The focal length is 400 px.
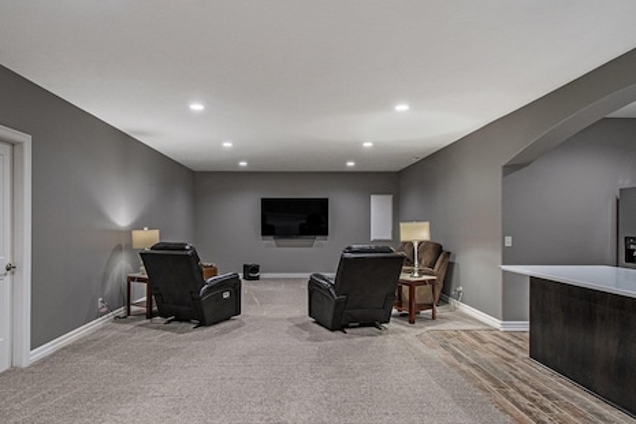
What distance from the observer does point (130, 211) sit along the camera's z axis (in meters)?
5.82

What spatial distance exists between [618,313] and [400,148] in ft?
14.8

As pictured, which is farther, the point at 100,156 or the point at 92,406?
the point at 100,156

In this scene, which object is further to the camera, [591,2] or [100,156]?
[100,156]

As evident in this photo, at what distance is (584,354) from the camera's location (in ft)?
10.9

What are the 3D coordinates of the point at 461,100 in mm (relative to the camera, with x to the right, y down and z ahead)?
(1517, -1179, 4413)

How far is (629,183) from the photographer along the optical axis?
5.48 m

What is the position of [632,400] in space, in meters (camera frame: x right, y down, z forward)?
(2.17, 1.31, 2.86)

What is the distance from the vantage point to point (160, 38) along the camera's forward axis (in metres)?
2.89

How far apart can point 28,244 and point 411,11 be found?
3692mm

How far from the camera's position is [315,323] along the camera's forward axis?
530 cm

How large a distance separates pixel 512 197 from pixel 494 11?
10.3 ft

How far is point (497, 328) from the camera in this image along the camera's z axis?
5174 millimetres

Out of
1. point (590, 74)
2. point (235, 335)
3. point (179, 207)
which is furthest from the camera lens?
point (179, 207)

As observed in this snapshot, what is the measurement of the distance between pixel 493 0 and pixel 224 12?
1.63 metres

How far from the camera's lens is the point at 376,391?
10.3 ft

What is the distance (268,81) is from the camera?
3.76 meters

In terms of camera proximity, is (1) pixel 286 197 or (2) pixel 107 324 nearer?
(2) pixel 107 324

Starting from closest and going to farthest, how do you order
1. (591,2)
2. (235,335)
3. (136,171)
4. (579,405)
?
(591,2) < (579,405) < (235,335) < (136,171)

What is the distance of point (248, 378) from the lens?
132 inches

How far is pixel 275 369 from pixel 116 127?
3.91m

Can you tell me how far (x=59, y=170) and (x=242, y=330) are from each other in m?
2.73

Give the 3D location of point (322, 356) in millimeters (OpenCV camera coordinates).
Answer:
(34, 1443, 3969)
